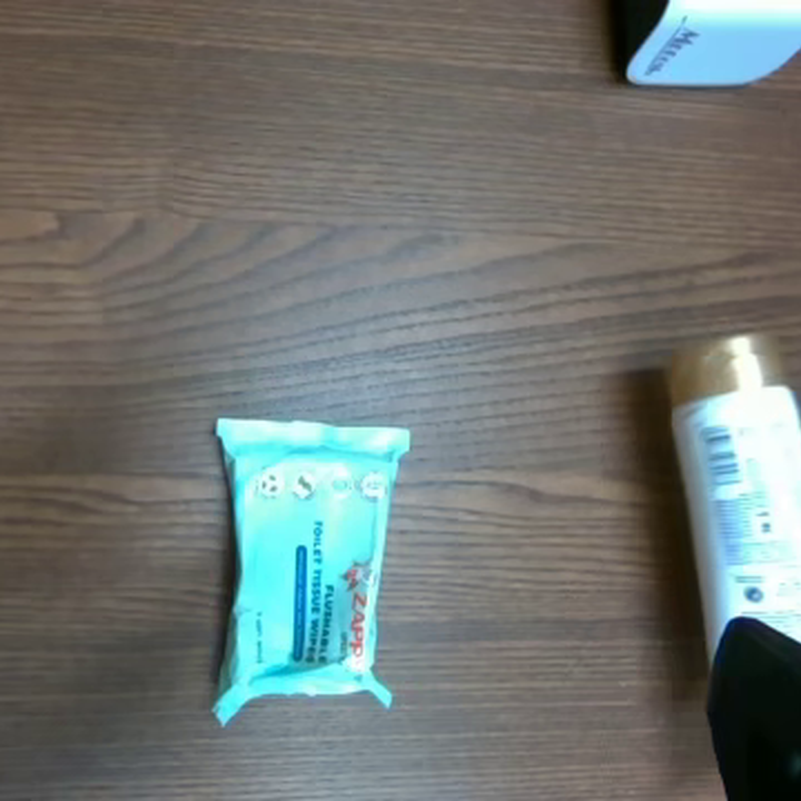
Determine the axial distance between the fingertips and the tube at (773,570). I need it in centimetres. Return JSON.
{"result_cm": 17.3}

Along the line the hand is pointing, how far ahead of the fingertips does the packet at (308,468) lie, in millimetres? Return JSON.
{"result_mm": 204}

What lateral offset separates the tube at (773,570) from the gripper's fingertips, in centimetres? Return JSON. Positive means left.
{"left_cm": -19.4}

